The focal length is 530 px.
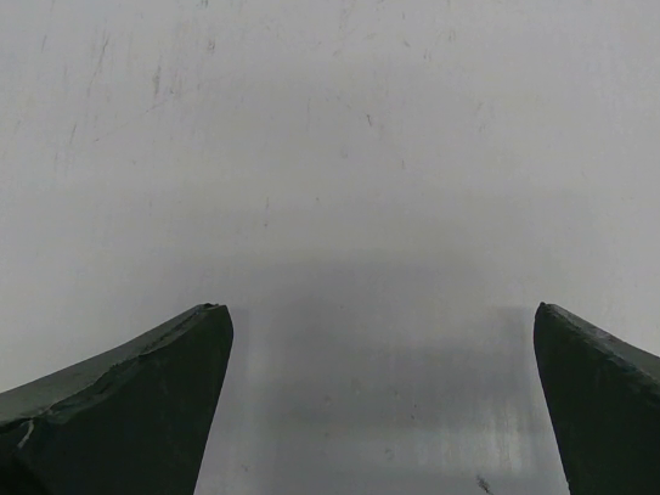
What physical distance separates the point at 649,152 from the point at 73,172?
222 mm

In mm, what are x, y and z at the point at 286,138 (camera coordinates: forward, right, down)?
(208, -16, -42)

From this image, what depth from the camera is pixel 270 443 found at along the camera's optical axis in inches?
6.99

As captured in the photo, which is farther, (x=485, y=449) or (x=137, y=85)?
(x=137, y=85)

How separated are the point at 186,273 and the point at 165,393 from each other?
0.095 metres

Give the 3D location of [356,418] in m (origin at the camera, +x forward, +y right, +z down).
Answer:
(0.173, 0.009, 0.056)

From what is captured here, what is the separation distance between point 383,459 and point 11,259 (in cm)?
16.7

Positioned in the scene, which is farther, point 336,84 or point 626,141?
point 336,84

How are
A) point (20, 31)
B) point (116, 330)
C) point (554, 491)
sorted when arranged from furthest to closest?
point (20, 31)
point (116, 330)
point (554, 491)

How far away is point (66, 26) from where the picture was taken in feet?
0.828

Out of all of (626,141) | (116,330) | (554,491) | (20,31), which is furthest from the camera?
(20,31)

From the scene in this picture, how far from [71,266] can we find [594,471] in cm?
19.6

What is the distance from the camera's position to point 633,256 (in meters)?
0.163

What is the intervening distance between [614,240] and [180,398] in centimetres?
14.0

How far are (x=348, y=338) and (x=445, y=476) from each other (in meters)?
0.054

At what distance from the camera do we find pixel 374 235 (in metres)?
0.188

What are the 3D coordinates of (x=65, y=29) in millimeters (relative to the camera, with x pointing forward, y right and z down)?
(252, -120, -99)

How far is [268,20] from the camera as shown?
22.6 centimetres

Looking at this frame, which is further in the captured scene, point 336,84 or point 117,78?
point 117,78

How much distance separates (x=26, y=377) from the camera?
207 millimetres

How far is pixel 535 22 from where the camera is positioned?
19.5 cm

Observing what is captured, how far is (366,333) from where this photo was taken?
7.06 inches

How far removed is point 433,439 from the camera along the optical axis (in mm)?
165
